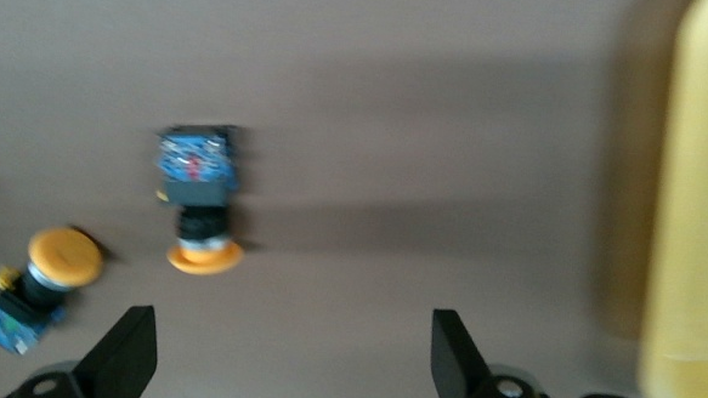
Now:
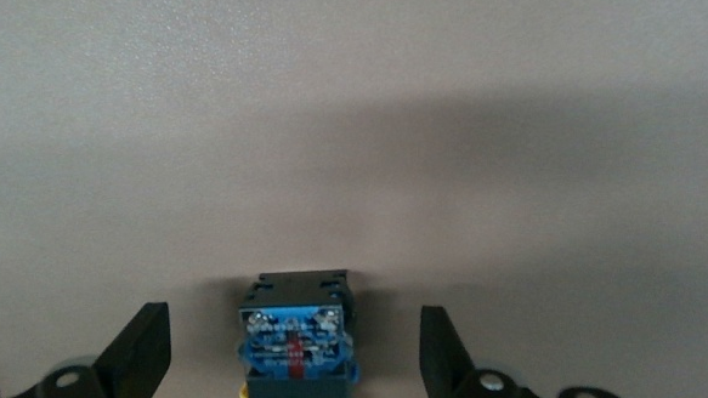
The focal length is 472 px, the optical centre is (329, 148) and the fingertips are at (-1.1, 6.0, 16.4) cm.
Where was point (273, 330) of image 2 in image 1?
[179, 151]
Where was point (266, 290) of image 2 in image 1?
[178, 131]
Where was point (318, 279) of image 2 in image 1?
[212, 128]
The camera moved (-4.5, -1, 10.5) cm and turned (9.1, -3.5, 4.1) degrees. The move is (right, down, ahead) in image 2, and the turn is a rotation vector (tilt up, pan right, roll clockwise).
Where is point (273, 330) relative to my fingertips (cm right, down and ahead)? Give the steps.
Same point in image 1: (179, 151)
Lens distortion: small
Corrected for the turn = (179, 151) rotated by (-9.1, 3.5, -4.1) degrees = (211, 236)
Shift in y = 236 − 330 = -94 px
Pixels from centre = 236 − 148 = 88 px
Depth = (focal length × move down − pixels from centre × move ahead) ÷ shift = (472 × (-1) − 88 × 10.5) ÷ (-94) = (-472 − 924) ÷ (-94) = -1396 ÷ (-94) = 14.9 cm
Right of the camera = (x − centre x) × depth ÷ focal length = (273 − 329) × 14.9 ÷ 472 = -1.8 cm
Down from the camera = (y − centre y) × depth ÷ focal length = (330 − 148) × 14.9 ÷ 472 = 5.7 cm
From the fingertips = (right, down, depth) − fingertips = (-1.8, 5.7, 14.9) − (-1.1, 6.0, 16.4) = (-0.7, -0.3, -1.5) cm
Would the fingertips close on that exact spot? yes
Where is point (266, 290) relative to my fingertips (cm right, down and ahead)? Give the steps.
Same point in image 1: (178, 131)
Lens distortion: small
Corrected for the turn = (178, 131) rotated by (-9.1, 3.5, -4.1) degrees = (210, 216)
Shift in y = 216 − 290 = -74 px
Pixels from centre = 216 − 148 = 68 px
Depth = (focal length × move down − pixels from centre × move ahead) ÷ shift = (472 × (-1) − 68 × 10.5) ÷ (-74) = (-472 − 714) ÷ (-74) = -1186 ÷ (-74) = 16.0 cm
Right of the camera = (x − centre x) × depth ÷ focal length = (266 − 329) × 16.0 ÷ 472 = -2.1 cm
Down from the camera = (y − centre y) × depth ÷ focal length = (290 − 148) × 16.0 ÷ 472 = 4.8 cm
From the fingertips = (right, down, depth) − fingertips = (-2.1, 4.8, 16.0) − (-1.1, 6.0, 16.4) = (-1.0, -1.2, -0.4) cm
Would the fingertips close on that exact spot? maybe
